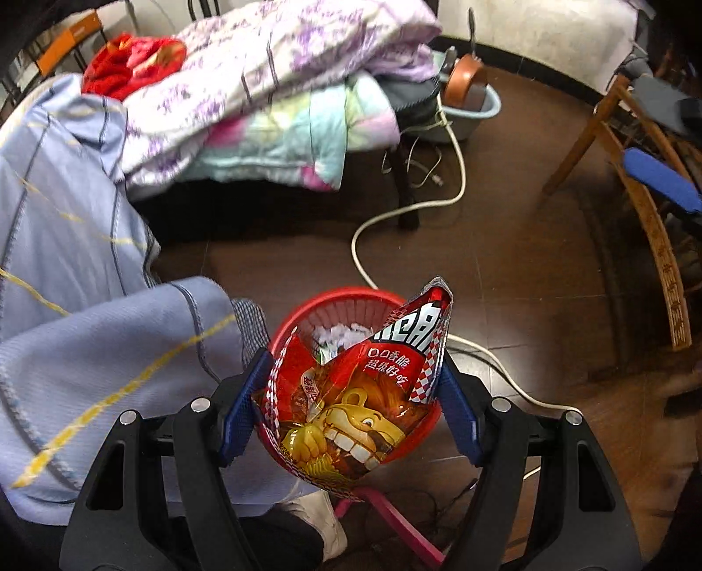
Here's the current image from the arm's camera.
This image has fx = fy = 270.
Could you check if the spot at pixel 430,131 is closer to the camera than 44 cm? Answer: no
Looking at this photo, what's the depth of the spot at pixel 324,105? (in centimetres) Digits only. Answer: 26.2
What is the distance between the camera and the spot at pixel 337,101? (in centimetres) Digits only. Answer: 26.1
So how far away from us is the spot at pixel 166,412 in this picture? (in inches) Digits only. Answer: 4.5
